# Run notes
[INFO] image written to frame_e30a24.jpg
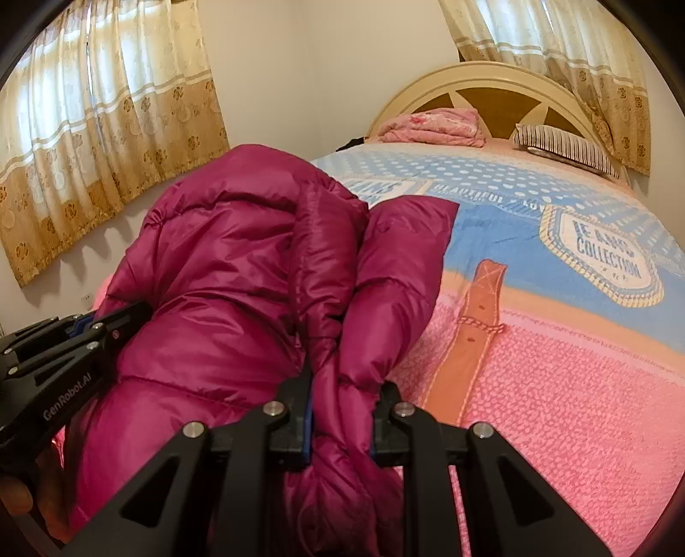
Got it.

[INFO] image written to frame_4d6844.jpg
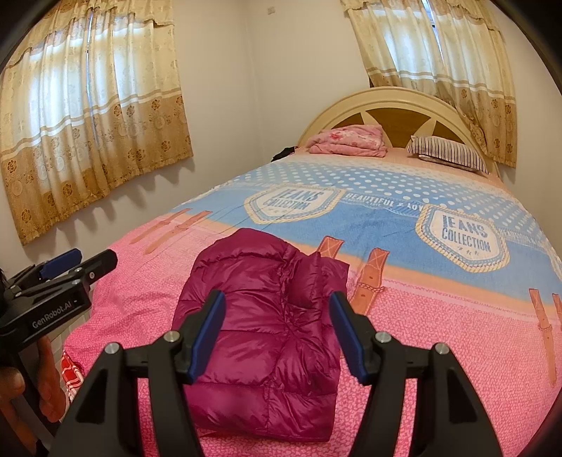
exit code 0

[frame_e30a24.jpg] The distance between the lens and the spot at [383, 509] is 6.2 centimeters.
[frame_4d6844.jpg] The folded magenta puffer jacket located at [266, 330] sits 22.7 centimeters from the camera.
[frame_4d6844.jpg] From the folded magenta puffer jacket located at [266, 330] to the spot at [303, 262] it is 12.3 centimeters.
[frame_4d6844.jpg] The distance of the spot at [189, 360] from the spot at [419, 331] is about 31.1 centimeters.
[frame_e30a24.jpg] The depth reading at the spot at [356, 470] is 6.9 centimeters.
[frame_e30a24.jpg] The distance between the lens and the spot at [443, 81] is 112.9 centimeters.
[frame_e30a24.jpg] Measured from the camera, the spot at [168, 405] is 8.1 centimeters away.
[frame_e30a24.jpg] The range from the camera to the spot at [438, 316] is 23.9 centimeters.
